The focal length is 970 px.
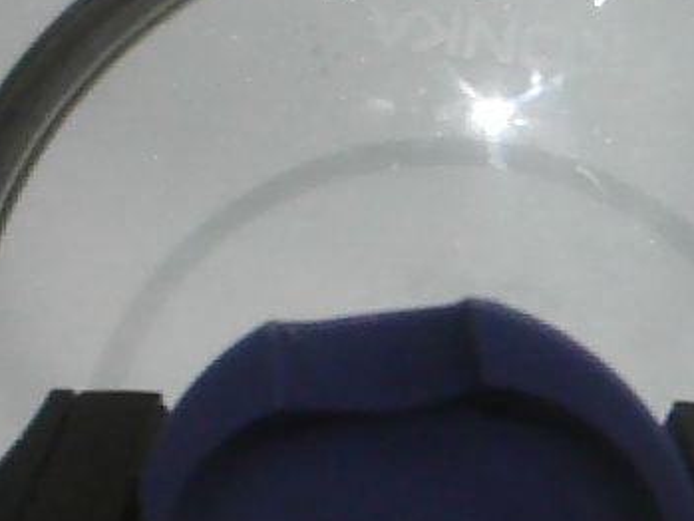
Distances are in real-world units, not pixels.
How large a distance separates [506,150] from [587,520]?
135 mm

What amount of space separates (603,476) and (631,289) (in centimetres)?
13.2

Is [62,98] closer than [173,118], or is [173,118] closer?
[62,98]

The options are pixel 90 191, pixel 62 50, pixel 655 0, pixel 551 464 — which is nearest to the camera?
pixel 551 464

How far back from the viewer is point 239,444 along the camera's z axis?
86mm

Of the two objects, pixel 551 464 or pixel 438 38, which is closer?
pixel 551 464

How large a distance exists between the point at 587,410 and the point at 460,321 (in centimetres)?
1.4

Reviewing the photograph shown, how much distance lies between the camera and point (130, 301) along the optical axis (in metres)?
0.226

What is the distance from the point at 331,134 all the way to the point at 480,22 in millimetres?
40

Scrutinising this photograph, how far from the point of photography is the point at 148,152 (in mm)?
222

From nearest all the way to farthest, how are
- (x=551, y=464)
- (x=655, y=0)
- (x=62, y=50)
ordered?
(x=551, y=464), (x=62, y=50), (x=655, y=0)

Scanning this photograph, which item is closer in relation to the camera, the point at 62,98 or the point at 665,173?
the point at 62,98

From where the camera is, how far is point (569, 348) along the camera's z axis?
0.088 m

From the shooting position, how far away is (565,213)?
0.209 meters

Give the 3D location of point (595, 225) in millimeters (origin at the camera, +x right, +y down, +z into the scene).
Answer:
(54, -8, 209)

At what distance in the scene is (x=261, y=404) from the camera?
8.6 centimetres

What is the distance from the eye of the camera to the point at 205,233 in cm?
22.2

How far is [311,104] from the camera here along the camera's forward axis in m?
0.215

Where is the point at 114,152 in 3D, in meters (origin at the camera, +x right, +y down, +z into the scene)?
(-0.052, -0.024, 0.223)

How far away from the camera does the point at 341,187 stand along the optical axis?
8.51 inches

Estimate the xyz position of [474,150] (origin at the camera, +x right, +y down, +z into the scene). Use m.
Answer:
(0.028, -0.024, 0.211)

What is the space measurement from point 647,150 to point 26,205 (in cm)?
13.8

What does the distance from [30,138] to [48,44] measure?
1.5 centimetres
